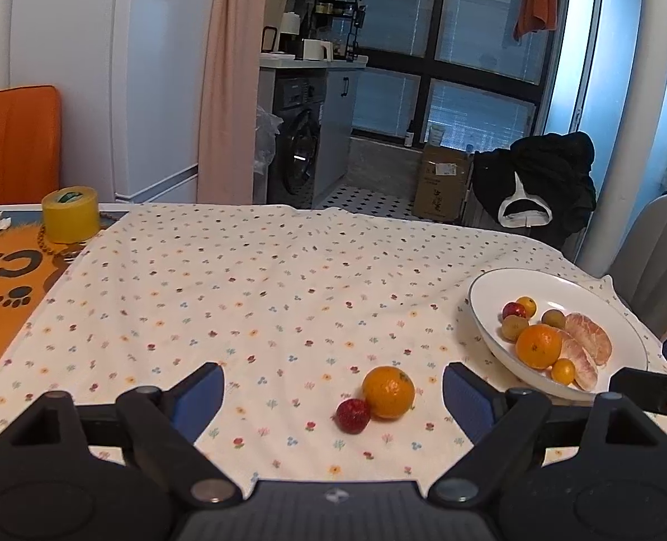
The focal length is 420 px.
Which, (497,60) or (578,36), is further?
(497,60)

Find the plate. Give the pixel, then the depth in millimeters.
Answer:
(491, 283), 425 millimeters

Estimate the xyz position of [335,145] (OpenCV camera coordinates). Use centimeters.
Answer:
(1.0, -77.8, 252.5)

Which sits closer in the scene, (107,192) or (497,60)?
(107,192)

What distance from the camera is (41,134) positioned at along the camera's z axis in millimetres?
797

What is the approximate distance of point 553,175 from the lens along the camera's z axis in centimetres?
114.2

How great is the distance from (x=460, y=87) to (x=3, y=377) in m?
2.88

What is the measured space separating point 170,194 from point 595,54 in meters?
1.92

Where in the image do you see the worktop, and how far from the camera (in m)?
(239, 300), 0.395 m

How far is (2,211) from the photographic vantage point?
0.50 m

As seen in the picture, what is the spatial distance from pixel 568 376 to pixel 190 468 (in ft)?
1.16

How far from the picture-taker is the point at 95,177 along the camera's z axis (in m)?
0.93

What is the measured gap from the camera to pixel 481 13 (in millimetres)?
2248

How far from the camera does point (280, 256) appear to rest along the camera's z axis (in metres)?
0.48

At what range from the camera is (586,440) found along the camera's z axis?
6.6cm

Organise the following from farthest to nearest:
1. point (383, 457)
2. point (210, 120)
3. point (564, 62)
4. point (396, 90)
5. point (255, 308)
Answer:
point (396, 90)
point (564, 62)
point (210, 120)
point (255, 308)
point (383, 457)

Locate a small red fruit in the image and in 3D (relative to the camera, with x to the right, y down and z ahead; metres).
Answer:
[354, 415], at (0.014, 0.100, 0.274)

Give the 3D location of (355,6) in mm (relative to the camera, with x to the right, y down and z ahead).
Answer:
(147, -1764, 2374)

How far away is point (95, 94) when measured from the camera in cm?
82.9

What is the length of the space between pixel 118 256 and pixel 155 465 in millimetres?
404
